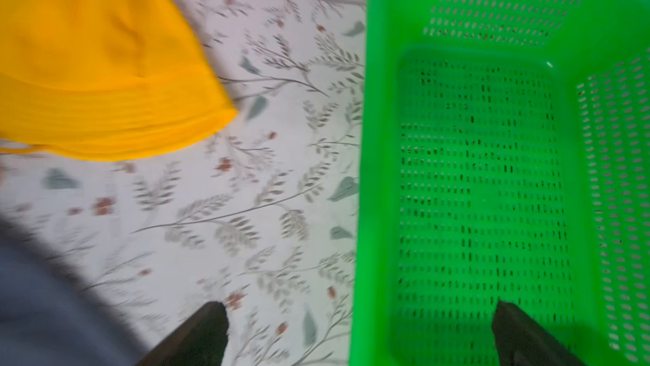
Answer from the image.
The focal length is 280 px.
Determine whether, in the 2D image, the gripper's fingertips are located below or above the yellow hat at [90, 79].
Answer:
below
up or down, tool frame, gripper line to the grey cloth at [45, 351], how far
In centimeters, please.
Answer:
15 centimeters down
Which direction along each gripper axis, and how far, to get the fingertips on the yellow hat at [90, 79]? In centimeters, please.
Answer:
25 centimeters left, 3 centimeters up and 20 centimeters forward
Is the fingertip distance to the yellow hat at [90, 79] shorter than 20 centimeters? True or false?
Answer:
false
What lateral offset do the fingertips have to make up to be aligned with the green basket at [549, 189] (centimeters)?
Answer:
20 centimeters right
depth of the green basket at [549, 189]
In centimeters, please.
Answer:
29 centimeters
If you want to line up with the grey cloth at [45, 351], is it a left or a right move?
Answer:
left
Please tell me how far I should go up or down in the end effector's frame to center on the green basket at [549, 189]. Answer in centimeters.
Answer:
7 centimeters down
